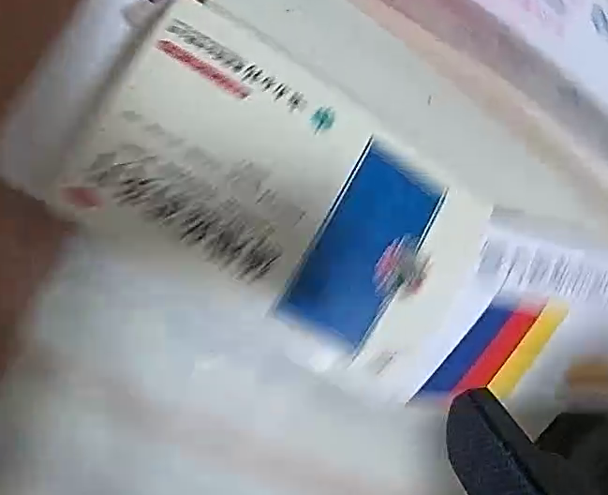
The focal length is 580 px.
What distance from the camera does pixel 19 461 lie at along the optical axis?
0.192 m

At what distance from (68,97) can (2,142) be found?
29 mm

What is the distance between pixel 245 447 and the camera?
0.739 ft

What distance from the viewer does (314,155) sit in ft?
0.704

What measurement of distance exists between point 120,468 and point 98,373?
4.1 centimetres

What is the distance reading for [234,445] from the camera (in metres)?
0.223

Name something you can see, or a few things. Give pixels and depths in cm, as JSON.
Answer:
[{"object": "cream-and-blue medicine box", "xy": [257, 170], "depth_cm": 20.8}]

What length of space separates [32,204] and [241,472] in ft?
0.445

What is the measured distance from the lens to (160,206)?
199 mm

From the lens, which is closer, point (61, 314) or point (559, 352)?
point (61, 314)

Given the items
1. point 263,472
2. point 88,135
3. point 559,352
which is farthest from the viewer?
point 559,352

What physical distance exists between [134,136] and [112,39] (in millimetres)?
37

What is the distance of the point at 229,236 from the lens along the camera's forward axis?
0.681 ft

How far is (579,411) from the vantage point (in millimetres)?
290

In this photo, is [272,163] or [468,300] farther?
[468,300]

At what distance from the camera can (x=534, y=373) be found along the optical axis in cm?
27.5

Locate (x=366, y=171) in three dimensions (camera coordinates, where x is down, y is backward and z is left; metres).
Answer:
(-0.029, -0.222, -0.025)

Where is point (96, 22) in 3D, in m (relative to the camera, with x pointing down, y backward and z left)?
(-0.081, -0.186, 0.073)
